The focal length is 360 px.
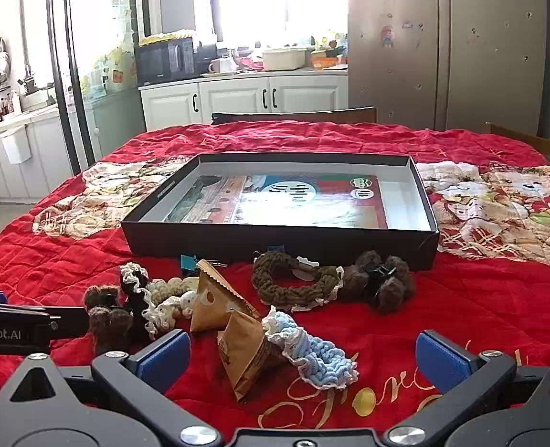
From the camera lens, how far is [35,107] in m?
2.82

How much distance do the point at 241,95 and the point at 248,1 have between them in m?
0.82

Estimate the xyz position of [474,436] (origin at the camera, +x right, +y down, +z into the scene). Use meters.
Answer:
(0.035, 0.037, 0.047)

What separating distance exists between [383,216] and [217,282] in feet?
0.72

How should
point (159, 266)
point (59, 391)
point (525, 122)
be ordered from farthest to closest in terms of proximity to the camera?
point (525, 122), point (159, 266), point (59, 391)

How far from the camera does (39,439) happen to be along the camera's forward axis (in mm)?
45

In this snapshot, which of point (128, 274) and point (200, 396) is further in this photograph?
point (128, 274)

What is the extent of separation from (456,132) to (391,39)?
2.828 feet

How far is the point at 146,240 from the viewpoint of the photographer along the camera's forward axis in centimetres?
36.3

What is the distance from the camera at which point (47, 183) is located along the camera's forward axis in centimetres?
254.1

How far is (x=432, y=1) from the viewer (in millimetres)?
1184

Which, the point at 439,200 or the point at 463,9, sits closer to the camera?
the point at 439,200

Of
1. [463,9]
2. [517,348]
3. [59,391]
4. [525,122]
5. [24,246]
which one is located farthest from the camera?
[525,122]

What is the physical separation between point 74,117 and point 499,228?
2.16 meters

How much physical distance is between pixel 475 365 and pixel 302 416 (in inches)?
5.65

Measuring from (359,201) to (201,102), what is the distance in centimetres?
189.9

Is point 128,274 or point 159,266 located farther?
point 159,266

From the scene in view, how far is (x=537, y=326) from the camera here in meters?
0.22

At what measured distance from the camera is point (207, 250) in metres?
0.35

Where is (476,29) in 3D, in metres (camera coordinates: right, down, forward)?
(0.832, -0.851, 1.179)

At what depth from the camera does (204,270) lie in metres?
0.26

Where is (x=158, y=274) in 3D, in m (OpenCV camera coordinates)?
(-0.119, 0.050, 0.345)

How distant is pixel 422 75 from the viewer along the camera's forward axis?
1.35 metres
